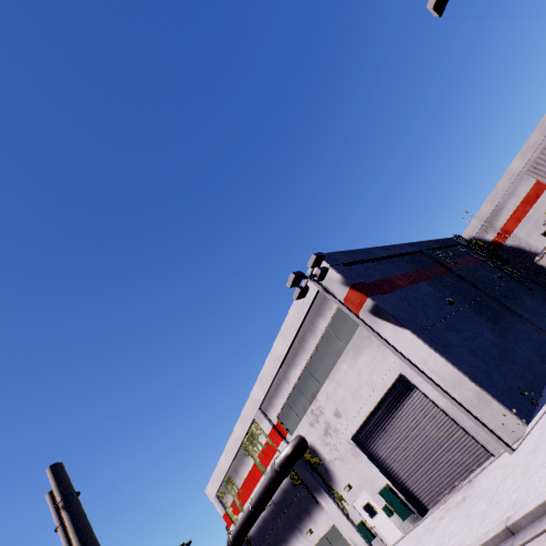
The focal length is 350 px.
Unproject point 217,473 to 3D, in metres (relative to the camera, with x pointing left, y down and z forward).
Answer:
(4.17, 15.49, 26.61)

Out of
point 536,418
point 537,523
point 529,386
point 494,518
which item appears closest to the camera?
point 537,523

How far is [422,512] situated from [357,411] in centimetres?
515

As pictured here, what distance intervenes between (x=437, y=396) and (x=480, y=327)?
18.9 ft

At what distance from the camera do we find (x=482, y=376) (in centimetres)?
1321

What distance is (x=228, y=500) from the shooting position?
26.5 metres

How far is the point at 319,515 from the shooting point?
771 inches

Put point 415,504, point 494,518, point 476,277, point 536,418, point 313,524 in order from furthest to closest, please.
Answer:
point 476,277, point 313,524, point 415,504, point 536,418, point 494,518

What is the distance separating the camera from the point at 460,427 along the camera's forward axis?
13.3 meters

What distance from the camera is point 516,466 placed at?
9.11m

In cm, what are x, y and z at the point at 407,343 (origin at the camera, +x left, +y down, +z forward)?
(-573, 300, 1442)

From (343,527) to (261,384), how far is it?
351 inches

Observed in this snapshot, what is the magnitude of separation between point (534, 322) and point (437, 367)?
1156 centimetres

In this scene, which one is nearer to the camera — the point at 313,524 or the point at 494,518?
the point at 494,518

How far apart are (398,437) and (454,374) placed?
4.71m

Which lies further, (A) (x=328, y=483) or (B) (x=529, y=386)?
(A) (x=328, y=483)

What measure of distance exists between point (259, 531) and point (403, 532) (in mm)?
12533

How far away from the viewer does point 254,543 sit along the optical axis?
24.7 m

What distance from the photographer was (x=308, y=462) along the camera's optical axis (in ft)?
64.1

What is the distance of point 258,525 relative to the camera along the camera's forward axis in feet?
79.0

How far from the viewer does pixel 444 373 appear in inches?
528

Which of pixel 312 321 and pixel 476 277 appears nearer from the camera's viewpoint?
pixel 312 321

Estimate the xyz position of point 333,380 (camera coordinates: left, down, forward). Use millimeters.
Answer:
(-3186, 5612, 17775)
